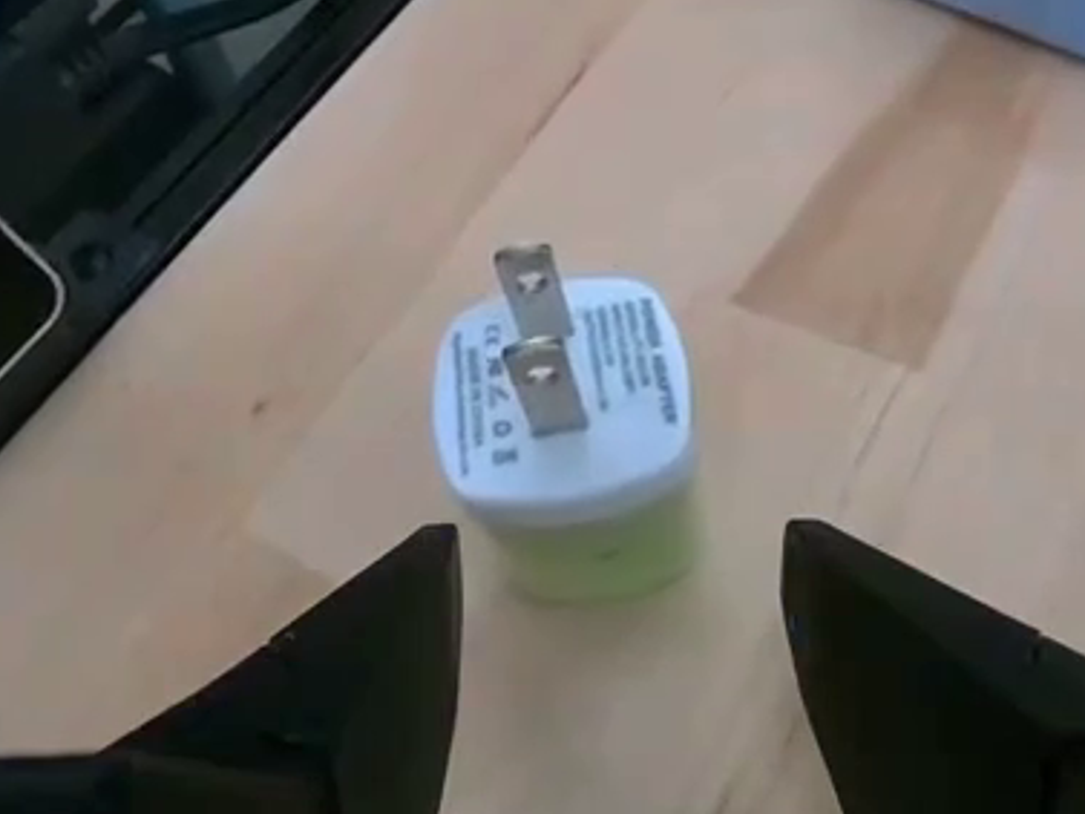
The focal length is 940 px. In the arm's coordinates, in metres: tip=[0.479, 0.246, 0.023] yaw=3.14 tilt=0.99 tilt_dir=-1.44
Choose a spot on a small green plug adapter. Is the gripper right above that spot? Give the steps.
Small green plug adapter: pixel (571, 444)
Going straight down, the gripper lands at: (638, 558)
Error right in the image ≈ -0.005 m
Error up in the image ≈ 0.009 m
Image right, in the arm's axes = (cos(yaw), sin(yaw)) = (cos(3.14), sin(3.14)) = (-1.000, 0.002)
Image up, in the arm's axes = (-sin(yaw), cos(yaw)) = (-0.002, -1.000)
Move = error right × image right + error up × image up = -0.005 × (-1.000, 0.002) + 0.009 × (-0.002, -1.000) = (0.005, -0.009) m
New position = tip + move = (0.479, 0.246) + (0.005, -0.009) = (0.484, 0.237) m
Length of the move = √(0.005² + (-0.009)²) = 0.010 m
Lined up (within 0.02 m)? 0.010 < 0.02, so yes
